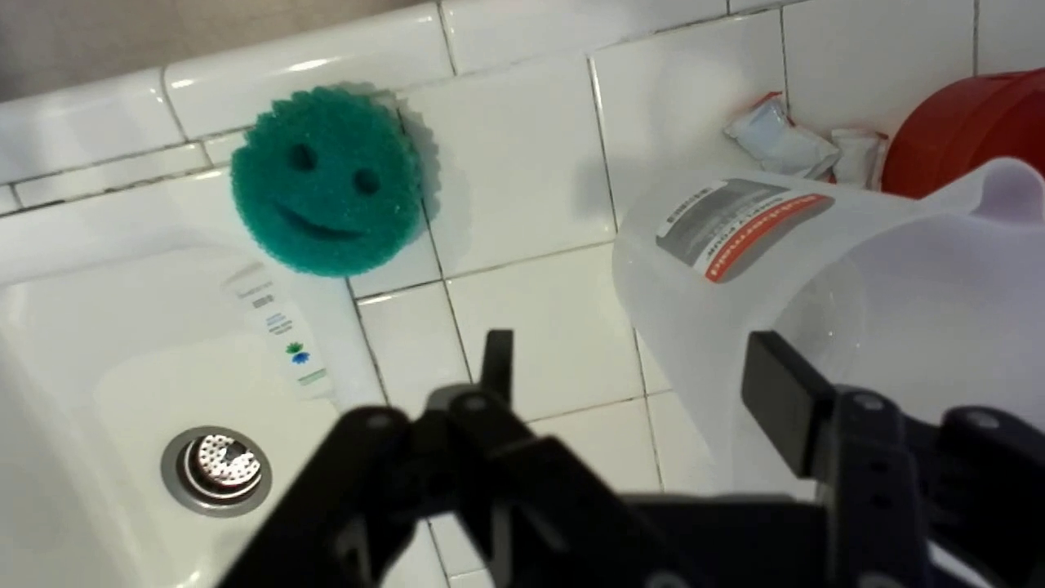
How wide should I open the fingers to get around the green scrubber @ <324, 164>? 9.5 centimetres
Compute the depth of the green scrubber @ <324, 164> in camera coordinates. It's 30.6 centimetres away.
